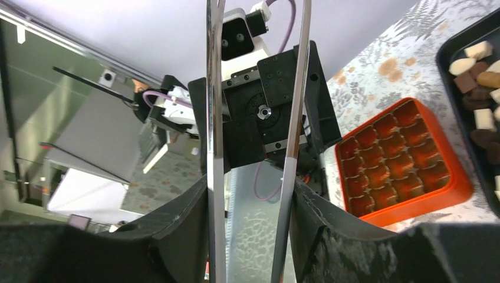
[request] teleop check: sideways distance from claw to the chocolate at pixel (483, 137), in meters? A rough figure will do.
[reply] Looks like 0.33 m to the right.
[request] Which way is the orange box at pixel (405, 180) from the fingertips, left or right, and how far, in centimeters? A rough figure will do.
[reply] Best guess: 25 cm to the right.
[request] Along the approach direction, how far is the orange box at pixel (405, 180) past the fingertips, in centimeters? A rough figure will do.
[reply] 14 cm along the approach axis.
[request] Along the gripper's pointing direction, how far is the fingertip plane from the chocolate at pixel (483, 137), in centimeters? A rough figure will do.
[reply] Estimated 15 cm.
